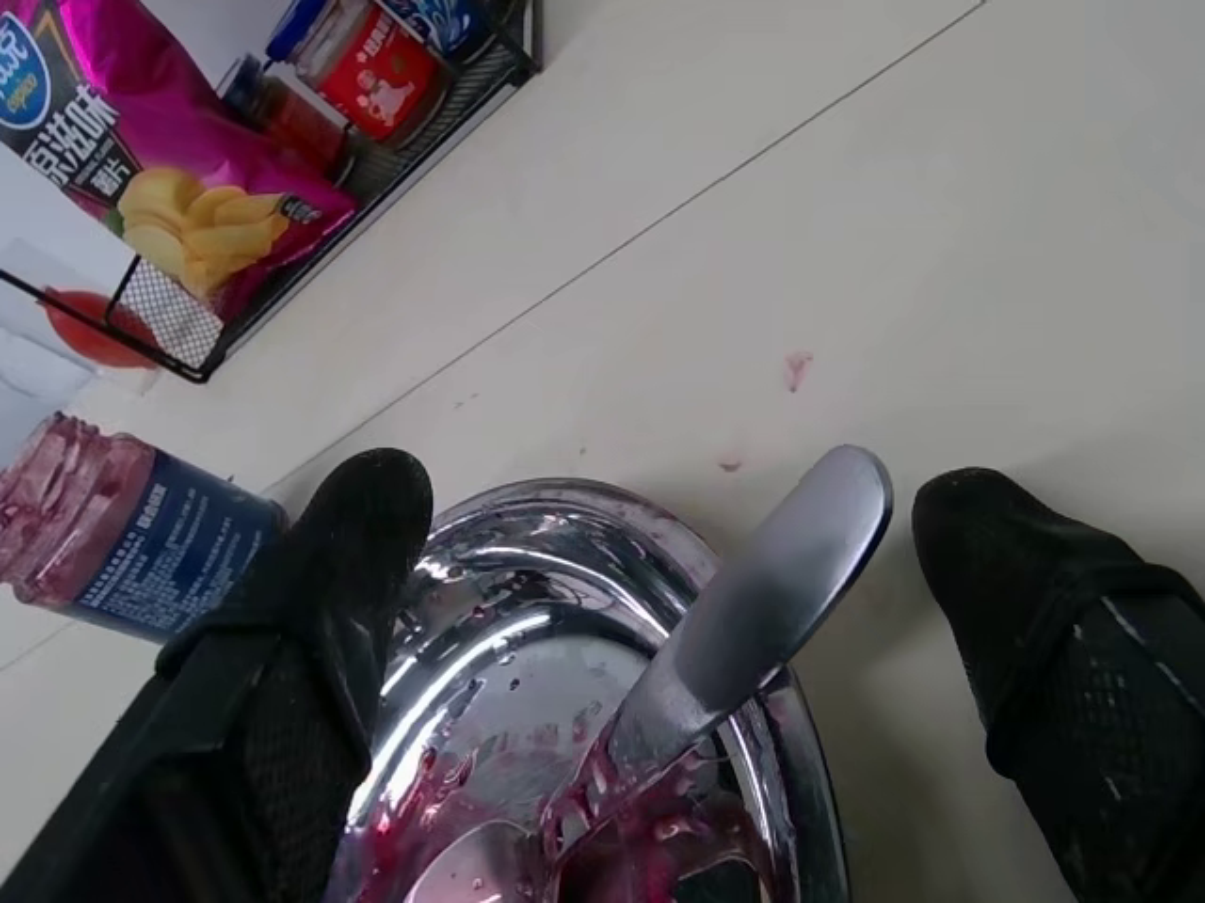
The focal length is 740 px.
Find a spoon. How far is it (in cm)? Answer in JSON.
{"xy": [755, 614], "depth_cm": 7.7}
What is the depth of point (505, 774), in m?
0.141
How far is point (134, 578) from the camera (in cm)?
22.2
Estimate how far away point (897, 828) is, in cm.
9.1
